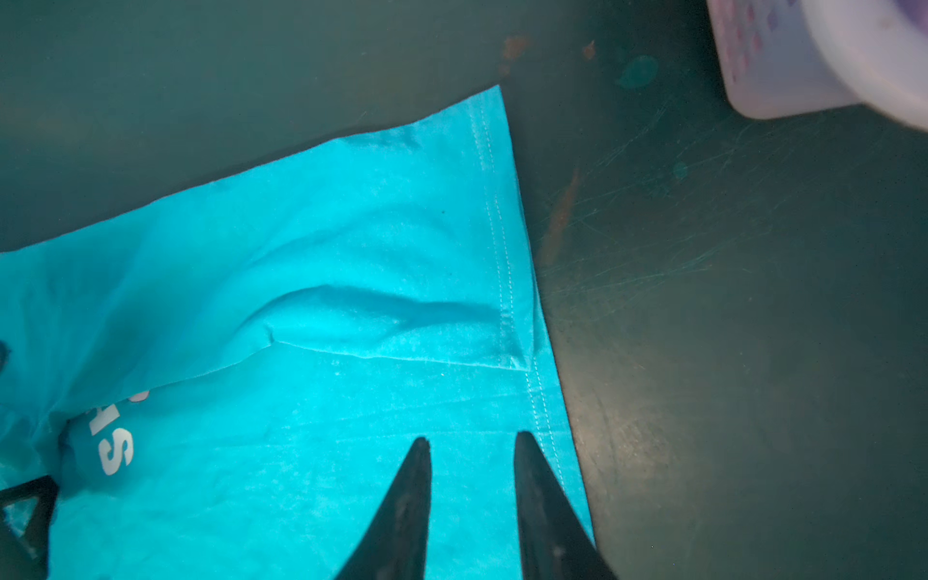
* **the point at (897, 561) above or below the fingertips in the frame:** below
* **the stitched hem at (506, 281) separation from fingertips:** 105 millimeters
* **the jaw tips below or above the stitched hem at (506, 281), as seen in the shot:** below
